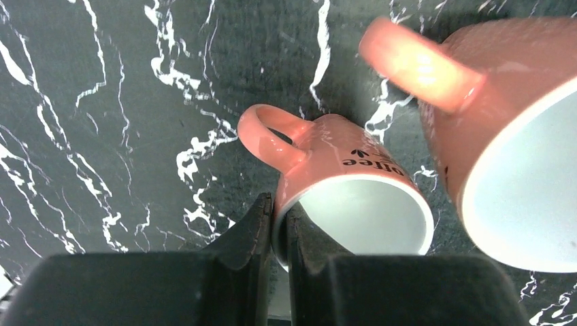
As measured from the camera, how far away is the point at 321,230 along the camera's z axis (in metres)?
0.10

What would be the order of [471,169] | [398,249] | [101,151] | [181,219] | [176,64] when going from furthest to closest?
[181,219] > [101,151] > [176,64] > [398,249] > [471,169]

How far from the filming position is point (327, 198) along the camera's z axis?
163 millimetres

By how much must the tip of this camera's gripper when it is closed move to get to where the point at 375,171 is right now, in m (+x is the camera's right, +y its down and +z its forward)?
(0.038, -0.015, -0.037)

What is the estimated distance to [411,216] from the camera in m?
0.13

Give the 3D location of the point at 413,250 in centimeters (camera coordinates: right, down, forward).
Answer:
(5.8, 3.8, 13.0)

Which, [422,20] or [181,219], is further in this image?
[181,219]

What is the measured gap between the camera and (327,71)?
6.86 inches

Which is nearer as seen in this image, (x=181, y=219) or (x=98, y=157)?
(x=98, y=157)

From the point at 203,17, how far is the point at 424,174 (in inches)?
6.97

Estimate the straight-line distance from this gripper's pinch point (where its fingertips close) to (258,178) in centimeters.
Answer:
7.7

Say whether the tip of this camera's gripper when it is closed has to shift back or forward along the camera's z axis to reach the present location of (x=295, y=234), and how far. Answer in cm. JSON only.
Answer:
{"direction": "back", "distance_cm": 5.7}

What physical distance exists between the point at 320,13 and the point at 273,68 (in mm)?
40

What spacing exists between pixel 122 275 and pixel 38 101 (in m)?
0.24

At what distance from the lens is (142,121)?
205 mm

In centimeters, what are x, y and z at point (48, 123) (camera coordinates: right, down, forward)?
(-17.1, -3.1, 21.2)

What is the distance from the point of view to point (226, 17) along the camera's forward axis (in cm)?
16.2

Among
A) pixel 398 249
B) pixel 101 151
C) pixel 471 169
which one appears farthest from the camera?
pixel 101 151

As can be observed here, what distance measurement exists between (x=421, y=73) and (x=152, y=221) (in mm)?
249

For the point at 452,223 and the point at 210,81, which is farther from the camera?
the point at 452,223

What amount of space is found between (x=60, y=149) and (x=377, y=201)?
0.770ft

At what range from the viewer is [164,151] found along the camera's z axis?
217mm

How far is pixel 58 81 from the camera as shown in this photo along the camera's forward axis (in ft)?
0.63

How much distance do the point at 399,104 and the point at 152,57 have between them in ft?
0.51

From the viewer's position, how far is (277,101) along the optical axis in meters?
0.19

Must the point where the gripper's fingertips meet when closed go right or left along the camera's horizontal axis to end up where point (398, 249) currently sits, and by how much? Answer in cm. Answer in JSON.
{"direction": "right", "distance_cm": 5.7}

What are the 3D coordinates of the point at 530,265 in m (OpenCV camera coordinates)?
(0.089, 0.036, 0.105)
